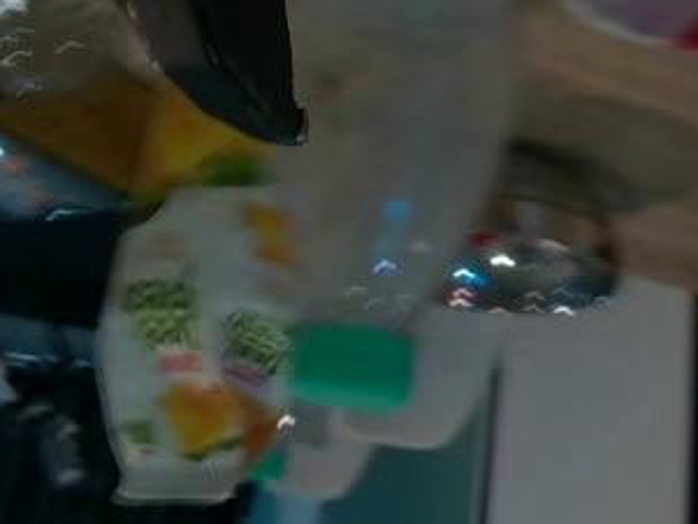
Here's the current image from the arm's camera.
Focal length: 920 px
depth difference (point (557, 221) farther than point (182, 75)) - 41.0 cm
sensor-to-point (659, 165) distance - 49.3 cm
farther target (point (42, 63), point (235, 59)) - Point (42, 63)
camera range to point (557, 267) - 51.2 cm
range point (659, 165) to point (182, 75) - 44.8 cm
point-to-point distance point (557, 267)–point (235, 59) - 44.3 cm
